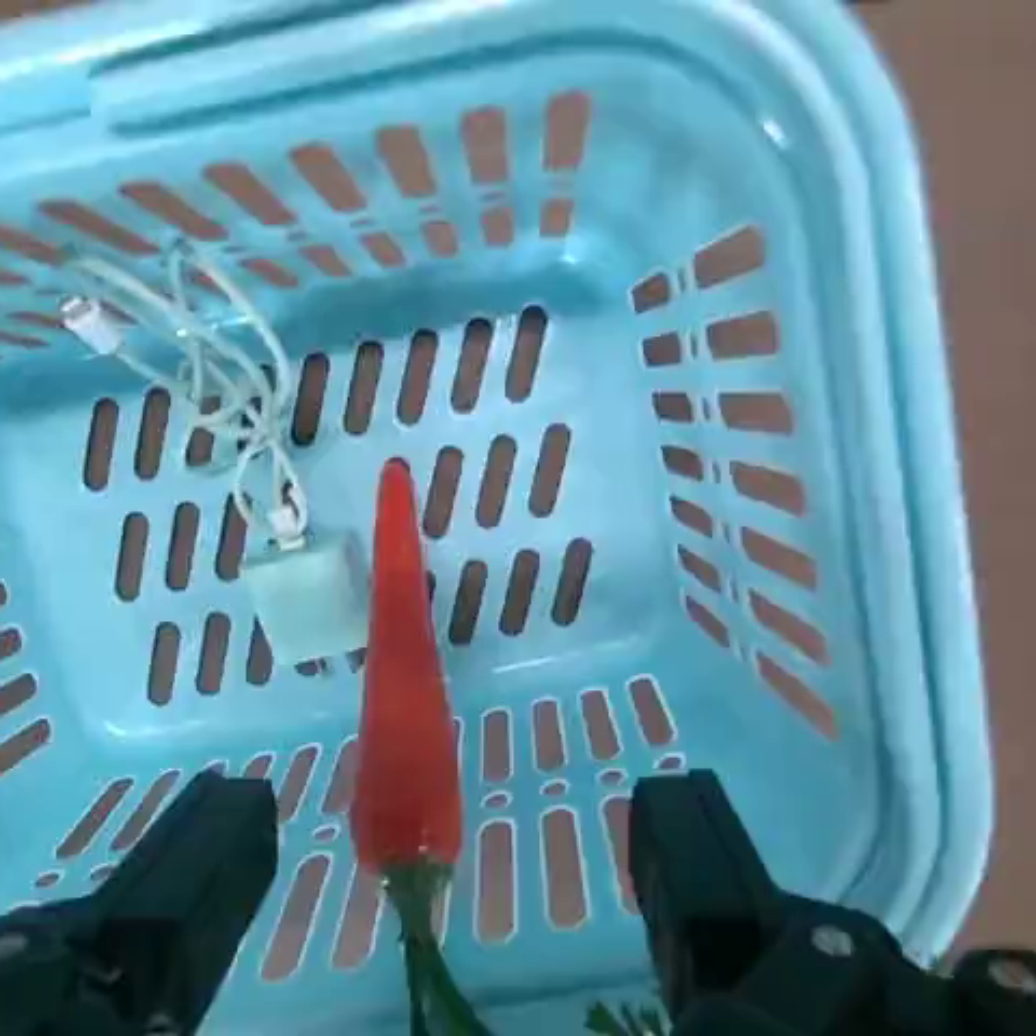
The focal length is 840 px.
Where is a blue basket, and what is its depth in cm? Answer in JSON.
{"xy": [588, 260], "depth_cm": 31.4}
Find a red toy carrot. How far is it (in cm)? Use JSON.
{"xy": [406, 793], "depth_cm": 23.9}
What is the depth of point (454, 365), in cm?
33.1
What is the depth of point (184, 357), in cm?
32.9
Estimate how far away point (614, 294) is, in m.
0.317
